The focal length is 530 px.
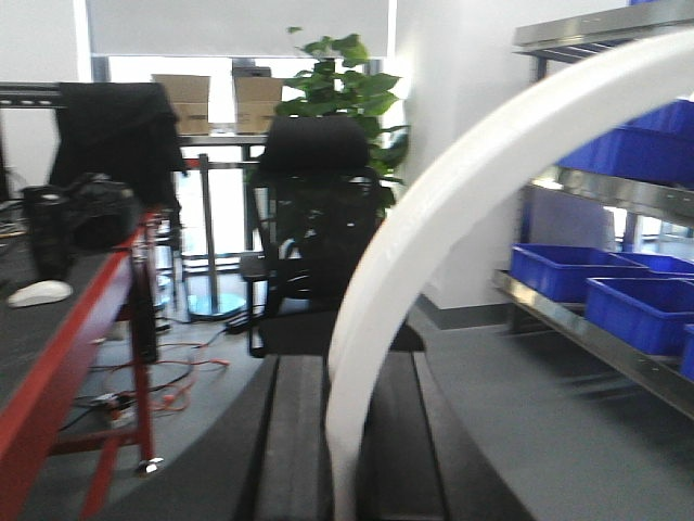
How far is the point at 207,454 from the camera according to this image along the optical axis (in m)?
0.08

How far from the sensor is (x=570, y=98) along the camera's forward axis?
0.07 metres

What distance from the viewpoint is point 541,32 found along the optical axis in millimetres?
2066

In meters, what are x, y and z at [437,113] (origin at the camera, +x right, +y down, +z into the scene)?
(0.465, -0.565, 2.481)

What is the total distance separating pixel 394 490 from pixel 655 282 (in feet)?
7.48

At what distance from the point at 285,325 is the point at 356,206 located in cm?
48.7

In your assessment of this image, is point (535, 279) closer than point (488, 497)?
No

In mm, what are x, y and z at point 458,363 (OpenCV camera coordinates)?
(520, 535, 2306)

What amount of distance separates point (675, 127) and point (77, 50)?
8.221 ft

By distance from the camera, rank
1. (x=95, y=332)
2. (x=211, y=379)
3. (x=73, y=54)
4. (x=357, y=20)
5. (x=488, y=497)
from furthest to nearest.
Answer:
(x=357, y=20)
(x=73, y=54)
(x=211, y=379)
(x=95, y=332)
(x=488, y=497)

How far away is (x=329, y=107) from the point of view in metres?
2.62

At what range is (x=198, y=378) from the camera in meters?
2.16

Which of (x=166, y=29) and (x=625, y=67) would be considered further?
(x=166, y=29)

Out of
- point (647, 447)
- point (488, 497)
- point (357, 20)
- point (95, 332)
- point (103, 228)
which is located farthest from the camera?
point (357, 20)

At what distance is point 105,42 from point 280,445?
9.861 ft

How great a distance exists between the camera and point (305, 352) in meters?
1.60

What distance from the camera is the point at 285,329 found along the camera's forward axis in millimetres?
1740

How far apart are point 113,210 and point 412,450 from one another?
1444mm

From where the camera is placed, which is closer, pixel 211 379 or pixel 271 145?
pixel 271 145

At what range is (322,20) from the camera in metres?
2.86

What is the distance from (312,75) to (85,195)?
152.9 centimetres

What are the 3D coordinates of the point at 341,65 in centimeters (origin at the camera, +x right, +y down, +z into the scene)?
(2.7, -86.3, 273.4)

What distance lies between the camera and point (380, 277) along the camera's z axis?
8.4cm
